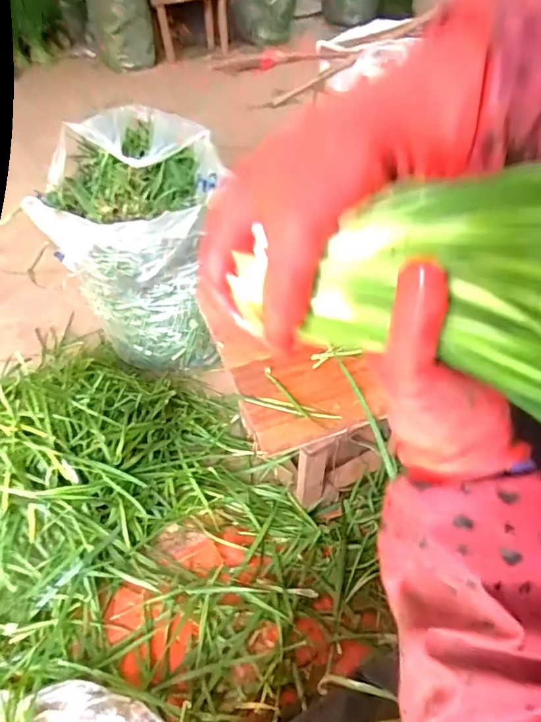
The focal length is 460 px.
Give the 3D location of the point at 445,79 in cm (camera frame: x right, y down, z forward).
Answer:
(7.9, -12.7, 21.0)

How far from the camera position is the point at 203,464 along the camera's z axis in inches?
37.32

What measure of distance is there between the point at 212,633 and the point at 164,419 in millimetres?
416

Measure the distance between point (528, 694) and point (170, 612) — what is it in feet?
2.265

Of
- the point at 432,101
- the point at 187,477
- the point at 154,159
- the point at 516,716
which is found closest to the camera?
the point at 516,716

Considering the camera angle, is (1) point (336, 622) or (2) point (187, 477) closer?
(1) point (336, 622)

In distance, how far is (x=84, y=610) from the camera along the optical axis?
75.4 centimetres

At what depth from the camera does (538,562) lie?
0.207m

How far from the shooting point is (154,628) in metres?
0.748

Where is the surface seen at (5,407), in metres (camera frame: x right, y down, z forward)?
(-0.478, 0.084, 0.838)

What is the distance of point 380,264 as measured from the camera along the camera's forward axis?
0.219 metres

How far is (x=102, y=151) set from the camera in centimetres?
114.5

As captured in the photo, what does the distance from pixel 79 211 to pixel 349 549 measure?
0.868 meters

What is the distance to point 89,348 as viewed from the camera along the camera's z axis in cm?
127.0

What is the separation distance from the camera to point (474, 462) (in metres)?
0.236

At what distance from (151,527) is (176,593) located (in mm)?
130

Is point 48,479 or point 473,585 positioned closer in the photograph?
point 473,585

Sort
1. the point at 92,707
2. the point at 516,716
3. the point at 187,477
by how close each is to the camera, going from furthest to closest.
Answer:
the point at 187,477 → the point at 92,707 → the point at 516,716

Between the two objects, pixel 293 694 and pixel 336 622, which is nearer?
pixel 293 694

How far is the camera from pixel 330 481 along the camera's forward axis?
0.880m

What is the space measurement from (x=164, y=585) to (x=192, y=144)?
0.972 metres

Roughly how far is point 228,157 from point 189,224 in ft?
4.254

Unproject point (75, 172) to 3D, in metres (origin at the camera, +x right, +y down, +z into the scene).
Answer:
(-0.491, -0.475, 1.169)
